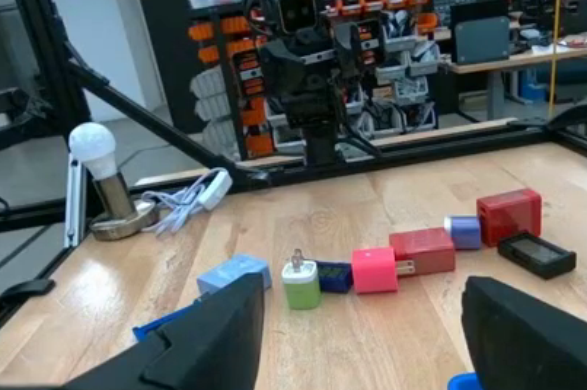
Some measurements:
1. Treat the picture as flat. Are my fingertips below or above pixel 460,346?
Above.
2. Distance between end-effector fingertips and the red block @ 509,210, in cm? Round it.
39 centimeters.
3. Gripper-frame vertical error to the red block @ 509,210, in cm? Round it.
Down 10 centimeters.
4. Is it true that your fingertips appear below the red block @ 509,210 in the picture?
Yes.
